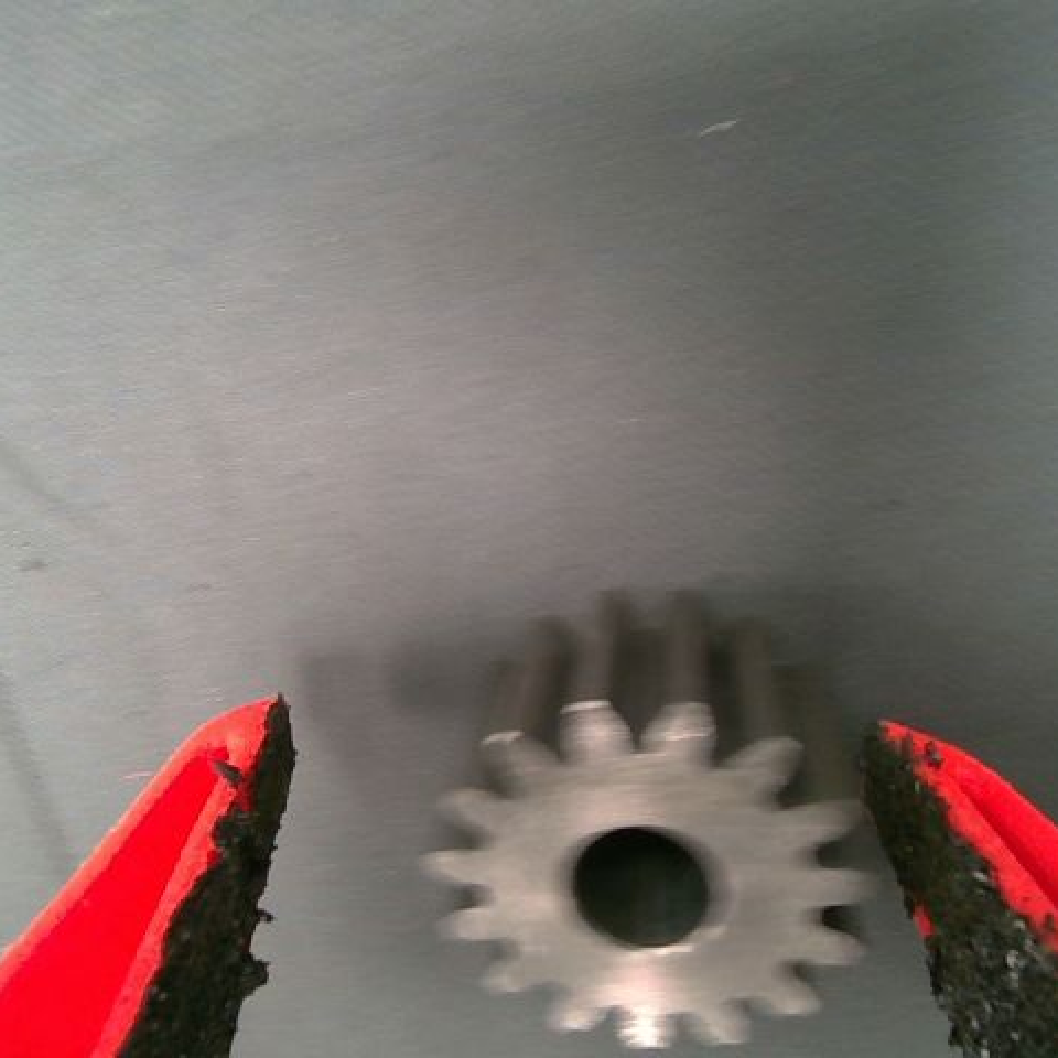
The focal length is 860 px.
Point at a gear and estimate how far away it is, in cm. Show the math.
Location: (605, 803)
Edges: (428, 868), (867, 878)
Size in the image = sqrt((867 - 428)**2 + (878 - 868)**2) = 439 px
Physical size ~ 4.5 cm
Distance = focal length * physical size / size in the image = 860 * 4.5 / 439 = 8.8 cm
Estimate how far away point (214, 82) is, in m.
0.088
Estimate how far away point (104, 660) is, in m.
0.117
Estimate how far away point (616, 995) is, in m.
0.093
